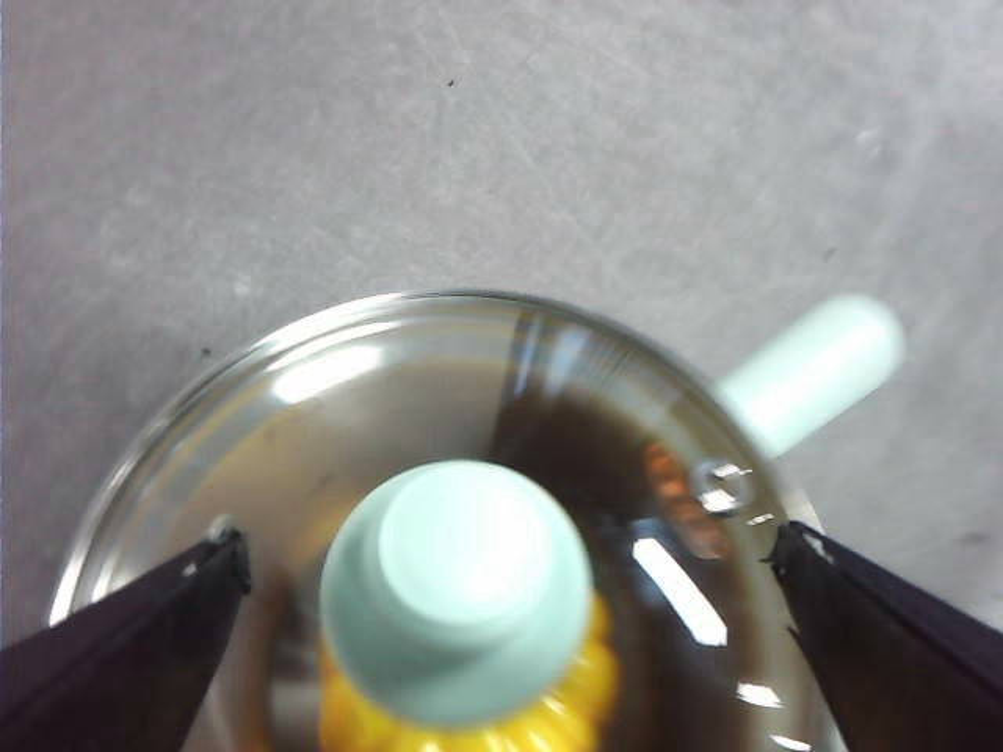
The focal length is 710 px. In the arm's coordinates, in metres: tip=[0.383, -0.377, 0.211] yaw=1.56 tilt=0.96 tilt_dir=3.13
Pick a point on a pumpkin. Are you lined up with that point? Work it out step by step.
Pumpkin: pixel (580, 696)
Where the gripper would land if lowered vertically: (519, 547)
Offset right in the picture ≈ 0.012 m
Offset up in the picture ≈ -0.017 m
Picture right, in the arm's axes = (cos(yaw), sin(yaw)) = (cos(1.56), sin(1.56)) = (0.011, 1.000)
Picture up, in the arm's axes = (-sin(yaw), cos(yaw)) = (-1.000, 0.011)
Move = offset right × picture right + offset up × picture up = 0.012 × (0.011, 1.000) + (-0.017) × (-1.000, 0.011) = (0.017, 0.012) m
Target = tip + move = (0.383, -0.377) + (0.017, 0.012) = (0.400, -0.365) m
Length of the move = √(0.017² + 0.012²) = 0.021 m
Lined up (within 0.02 m)? 0.021 ≥ 0.02, so no
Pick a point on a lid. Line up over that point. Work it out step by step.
Lid: pixel (394, 394)
Where the gripper would land if lowered vertically: (519, 547)
Offset right in the picture ≈ -0.031 m
Offset up in the picture ≈ 0.051 m
Picture right, in the arm's axes = (cos(yaw), sin(yaw)) = (cos(1.56), sin(1.56)) = (0.011, 1.000)
Picture up, in the arm's axes = (-sin(yaw), cos(yaw)) = (-1.000, 0.011)
Move = offset right × picture right + offset up × picture up = -0.031 × (0.011, 1.000) + 0.051 × (-1.000, 0.011) = (-0.051, -0.030) m
Target = tip + move = (0.383, -0.377) + (-0.051, -0.030) = (0.332, -0.407) m
Length of the move = √((-0.051)² + (-0.030)²) = 0.059 m
Lined up to begin with (within 0.02 m)? 0.059 ≥ 0.02, so no
